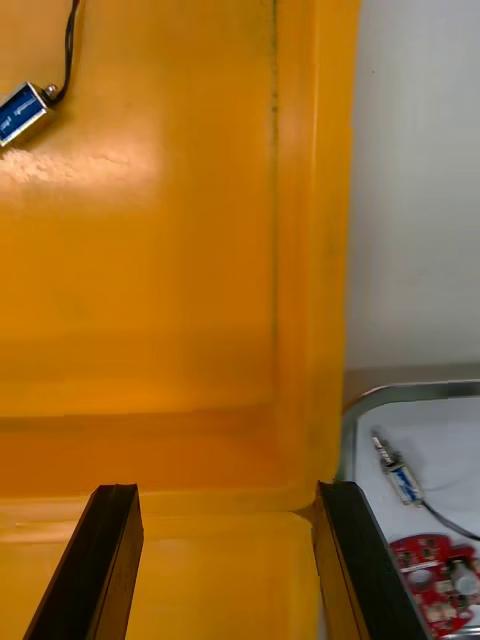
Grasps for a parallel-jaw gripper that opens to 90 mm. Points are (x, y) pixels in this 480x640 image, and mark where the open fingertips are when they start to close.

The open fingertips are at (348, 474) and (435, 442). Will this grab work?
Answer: No

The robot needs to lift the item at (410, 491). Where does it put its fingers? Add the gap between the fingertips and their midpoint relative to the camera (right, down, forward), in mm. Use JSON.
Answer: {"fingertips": [[377, 492], [426, 469]], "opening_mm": 36, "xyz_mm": [117, 117, 266]}

